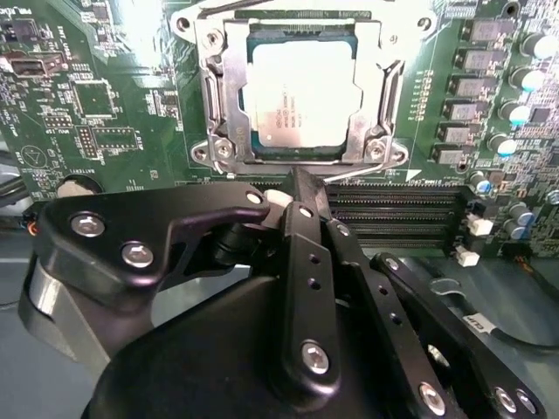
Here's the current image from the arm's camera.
- Which sits further from the lens, point 217,406 or the cpu near 298,94?
= cpu near 298,94
- What's the distance to point 217,21 from the camera position? [centimetres] Just the number.
= 13.2
- Determine whether point 366,310 or point 332,161 is closer to the camera.
= point 366,310
- From point 217,21, how far is the cpu near 298,94? [centimetres] Just the number.
= 4.2
